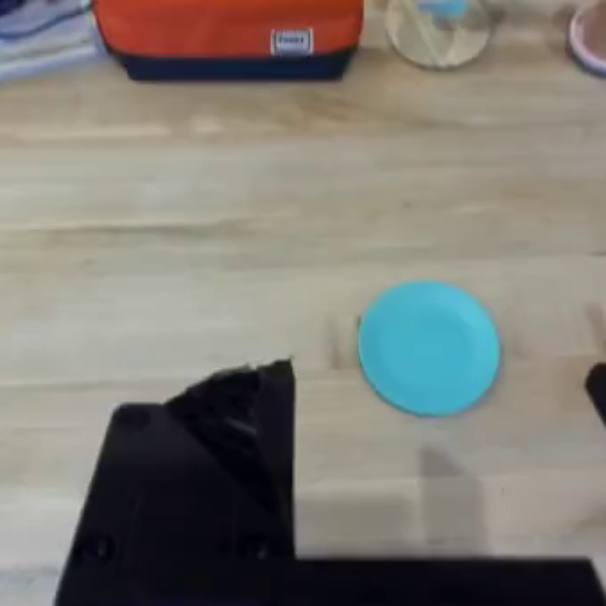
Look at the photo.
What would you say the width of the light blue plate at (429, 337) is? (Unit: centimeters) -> 11.4 centimeters.
